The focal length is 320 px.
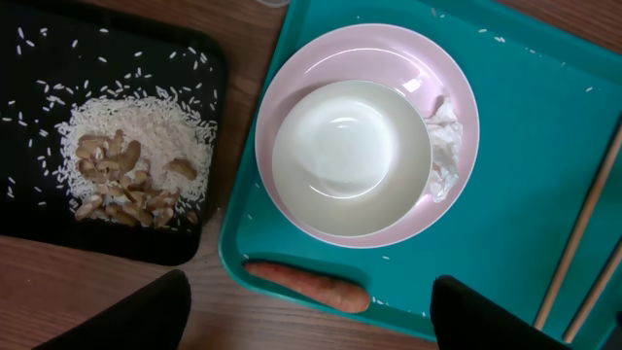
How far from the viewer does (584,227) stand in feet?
1.013

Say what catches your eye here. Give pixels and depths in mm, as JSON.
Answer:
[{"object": "white bowl", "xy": [350, 160], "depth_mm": 280}, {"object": "pale plate", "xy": [293, 97], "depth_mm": 260}, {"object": "black tray", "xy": [29, 117], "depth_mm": 266}, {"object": "orange carrot", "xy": [309, 285], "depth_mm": 294}]

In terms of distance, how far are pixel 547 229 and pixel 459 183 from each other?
0.124 meters

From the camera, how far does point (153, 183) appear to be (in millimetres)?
271

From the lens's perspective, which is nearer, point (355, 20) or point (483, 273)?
point (355, 20)

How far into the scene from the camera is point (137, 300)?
0.071 metres

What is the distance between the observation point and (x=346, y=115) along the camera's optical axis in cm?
26.8

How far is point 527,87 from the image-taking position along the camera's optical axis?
275mm

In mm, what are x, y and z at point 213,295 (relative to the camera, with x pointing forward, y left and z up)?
(316, 99, -120)

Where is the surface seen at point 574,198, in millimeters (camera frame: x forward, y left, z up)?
(303, -254, -22)

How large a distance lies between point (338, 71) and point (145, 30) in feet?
0.526

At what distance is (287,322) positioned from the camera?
1.077ft

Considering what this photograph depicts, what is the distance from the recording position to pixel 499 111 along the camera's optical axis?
27.9 cm

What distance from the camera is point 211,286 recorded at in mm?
314

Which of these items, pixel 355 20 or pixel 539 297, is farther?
pixel 539 297

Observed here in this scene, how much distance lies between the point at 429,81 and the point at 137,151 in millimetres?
250

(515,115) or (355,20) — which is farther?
(515,115)

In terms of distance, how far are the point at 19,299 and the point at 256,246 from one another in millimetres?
242
